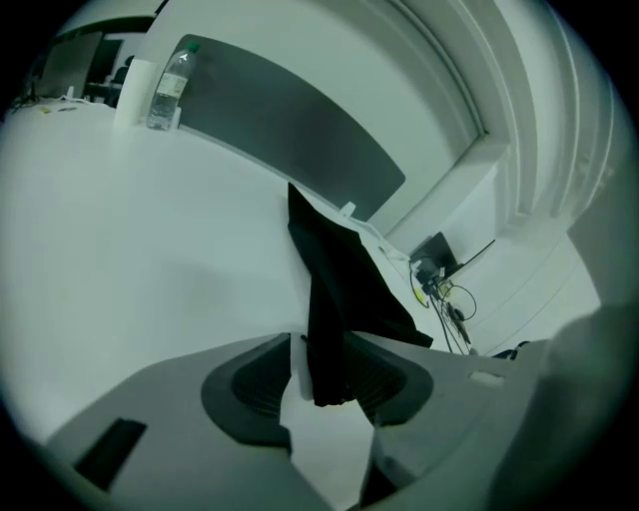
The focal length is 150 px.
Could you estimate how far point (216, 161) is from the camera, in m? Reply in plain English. From where the picture was taken, point (216, 161) is about 0.244 m away.
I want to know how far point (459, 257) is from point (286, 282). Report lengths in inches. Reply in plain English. Between point (459, 257) and point (286, 282), the distance is 58.3 in.
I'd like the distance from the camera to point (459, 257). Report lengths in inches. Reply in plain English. The z-distance from the camera to point (459, 257) is 39.3 in.
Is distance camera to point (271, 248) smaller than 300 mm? Yep
